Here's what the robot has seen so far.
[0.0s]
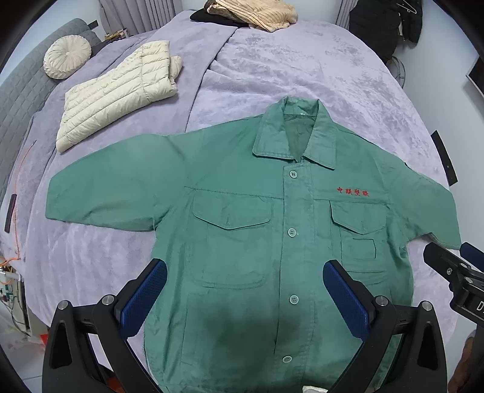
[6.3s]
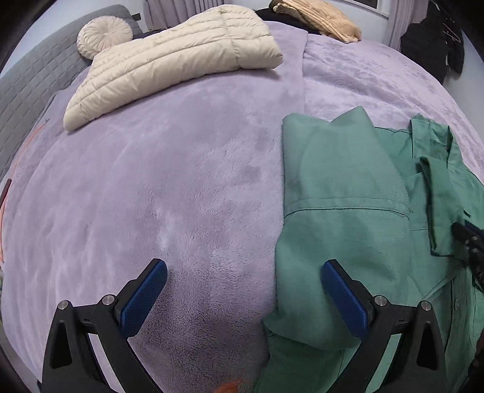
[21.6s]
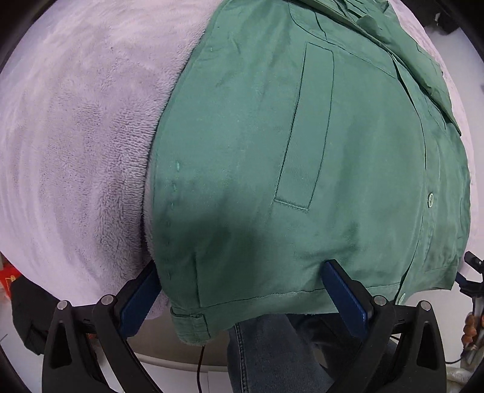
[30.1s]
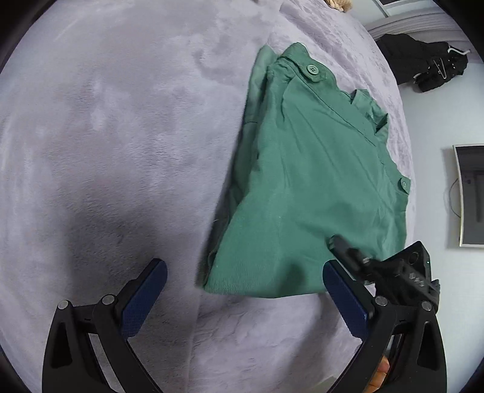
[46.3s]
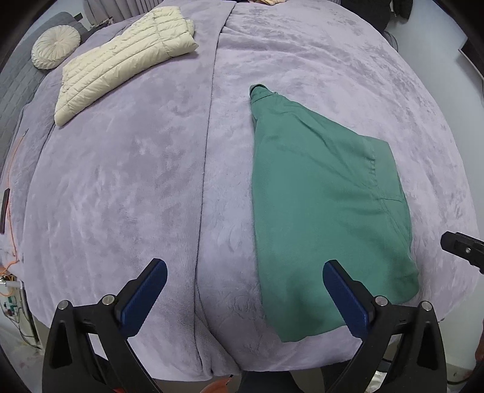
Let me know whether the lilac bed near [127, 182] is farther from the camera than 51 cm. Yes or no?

no

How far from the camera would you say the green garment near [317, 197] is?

about 23.4 cm

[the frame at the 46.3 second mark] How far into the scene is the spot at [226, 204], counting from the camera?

about 24.9 cm

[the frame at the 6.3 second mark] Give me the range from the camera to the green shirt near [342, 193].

about 12.7 cm

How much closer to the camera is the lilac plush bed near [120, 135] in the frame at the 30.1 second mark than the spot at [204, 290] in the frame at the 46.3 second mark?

10.4 cm

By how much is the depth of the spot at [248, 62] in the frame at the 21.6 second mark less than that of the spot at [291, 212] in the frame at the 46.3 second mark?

15.0 cm

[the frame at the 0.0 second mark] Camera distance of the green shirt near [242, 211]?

about 31.7 cm

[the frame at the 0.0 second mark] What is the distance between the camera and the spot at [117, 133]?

about 36.0 cm

